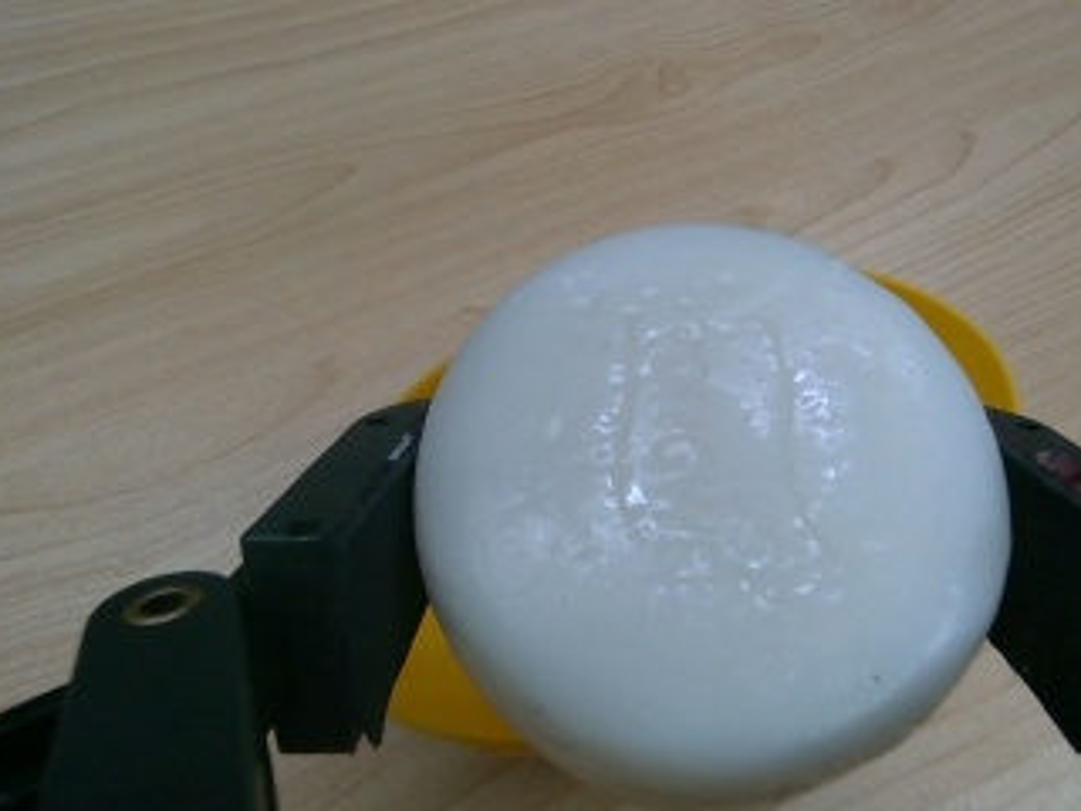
the white ball at 711,488 width across: 5.9 cm
spatial distance the white ball at 711,488 to the small yellow plastic duck-faced bowl at 440,707: 5.9 cm
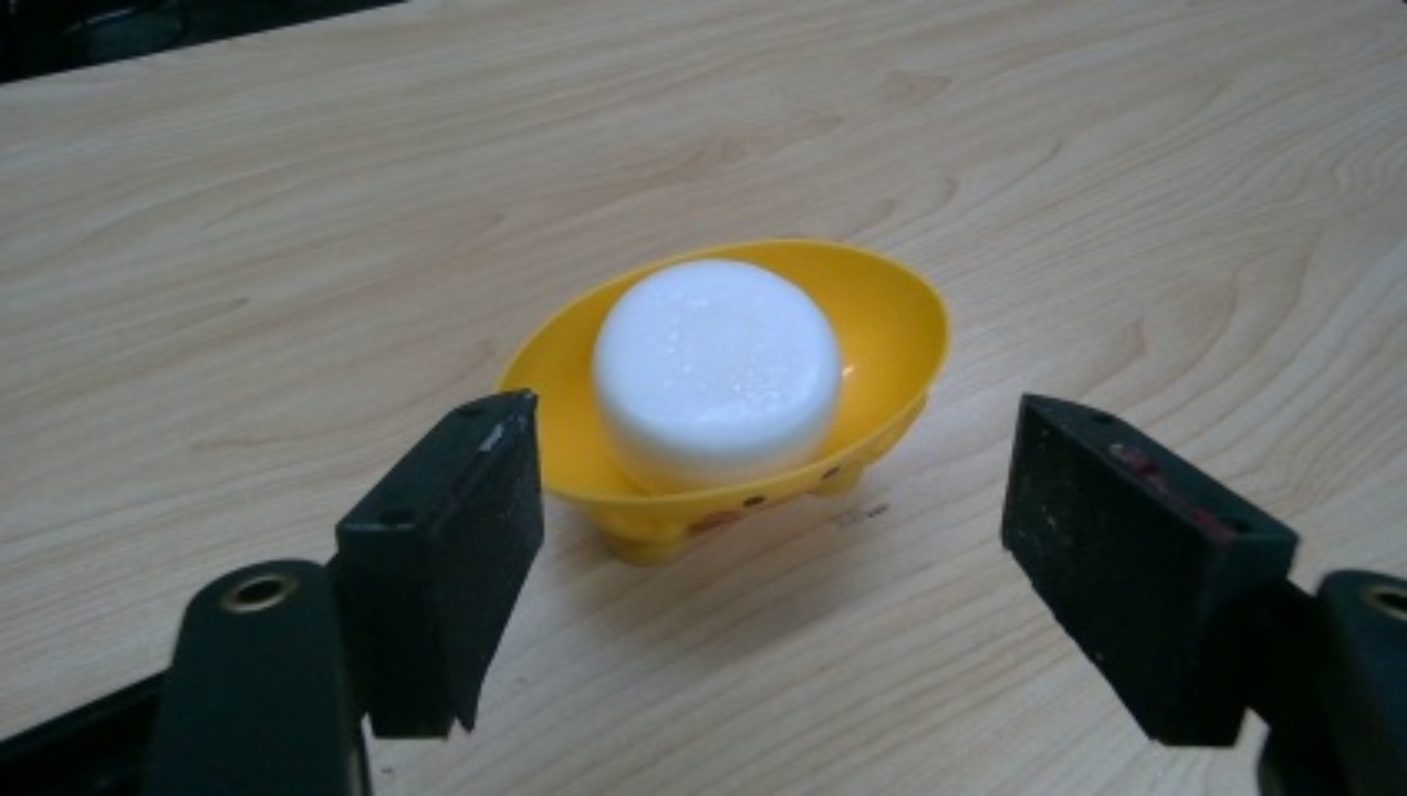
spatial distance the white ball at 715,369 to the small yellow plastic duck-faced bowl at 877,300: 6.5 cm
